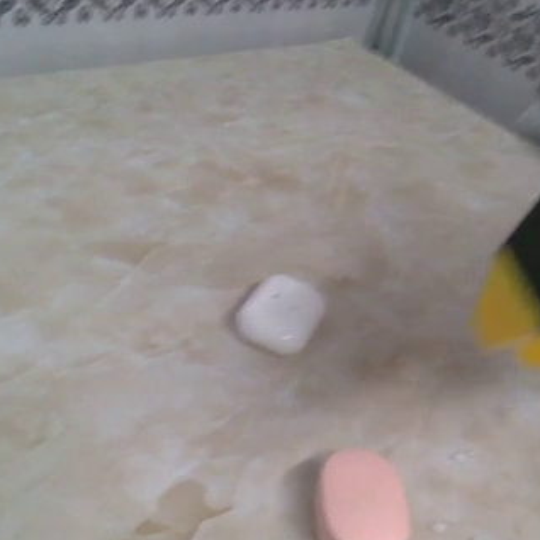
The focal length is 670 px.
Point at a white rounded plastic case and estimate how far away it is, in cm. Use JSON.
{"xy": [281, 315], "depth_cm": 39.3}
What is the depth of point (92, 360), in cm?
36.0
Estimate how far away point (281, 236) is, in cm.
48.6
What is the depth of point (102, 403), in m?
0.342
